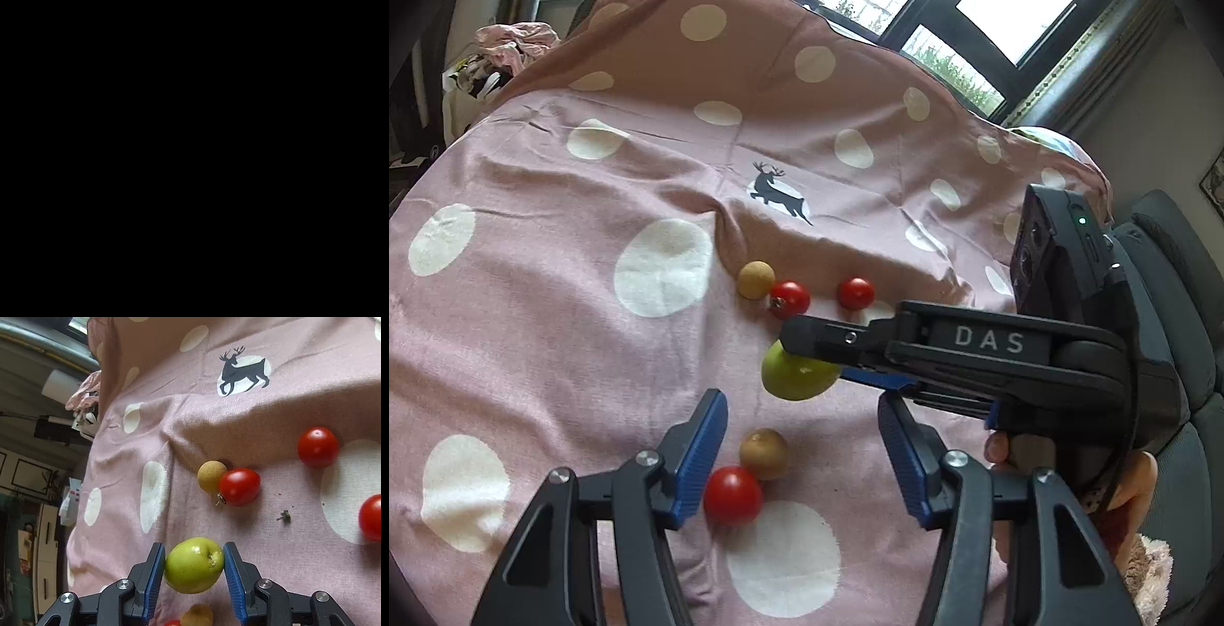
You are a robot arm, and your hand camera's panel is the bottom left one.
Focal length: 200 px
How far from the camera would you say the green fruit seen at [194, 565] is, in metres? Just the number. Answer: 0.100
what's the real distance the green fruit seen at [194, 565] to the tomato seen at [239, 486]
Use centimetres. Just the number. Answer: 6.3
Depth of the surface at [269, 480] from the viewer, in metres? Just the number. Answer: 0.140
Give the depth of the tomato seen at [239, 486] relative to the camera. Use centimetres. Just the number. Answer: 13.3
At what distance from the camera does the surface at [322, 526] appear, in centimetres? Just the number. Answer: 10.2
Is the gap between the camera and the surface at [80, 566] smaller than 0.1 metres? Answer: no
